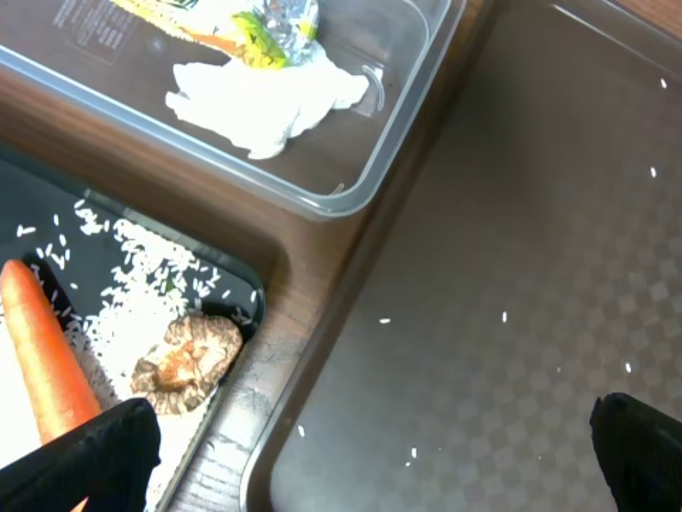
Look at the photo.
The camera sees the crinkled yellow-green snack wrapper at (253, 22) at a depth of 21 centimeters.
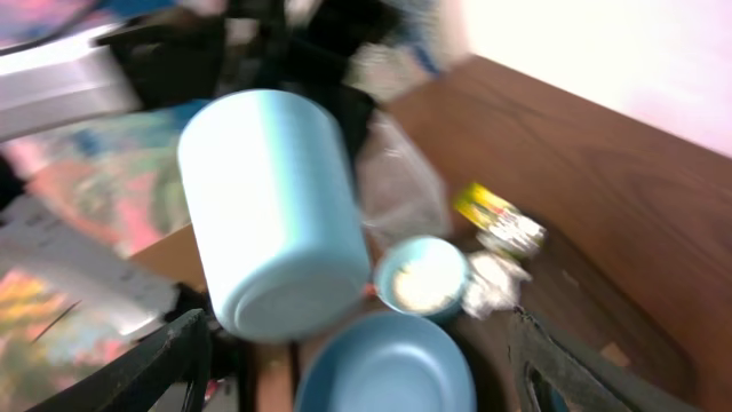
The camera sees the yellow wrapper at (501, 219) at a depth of 53 centimeters.
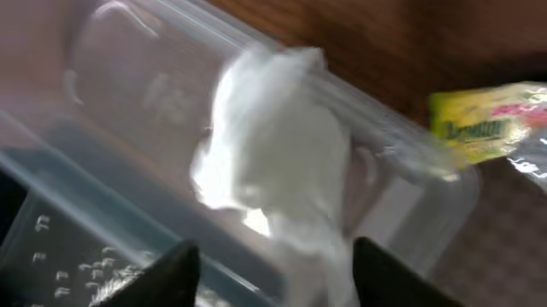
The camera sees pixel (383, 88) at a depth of 21 centimeters.
